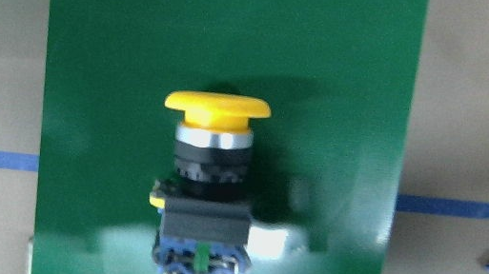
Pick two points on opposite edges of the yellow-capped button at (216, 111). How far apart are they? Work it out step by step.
Actual span ≈ 1.4 cm
Edges: (215, 130), (219, 93)
Span in pixels = √((219 - 215)² + (130 - 93)²) = 37 px
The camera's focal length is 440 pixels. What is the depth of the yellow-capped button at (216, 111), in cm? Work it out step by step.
Distance from the camera = focal length × actual span / span in pixels = 440 × 1.4 / 37 = 16.6 cm
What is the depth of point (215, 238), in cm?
15.8
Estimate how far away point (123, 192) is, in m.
0.185
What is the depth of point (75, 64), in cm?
17.8
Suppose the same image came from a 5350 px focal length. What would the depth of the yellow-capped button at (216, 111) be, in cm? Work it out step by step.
Distance from the camera = focal length × actual span / span in pixels = 5350 × 1.4 / 37 = 202.4 cm
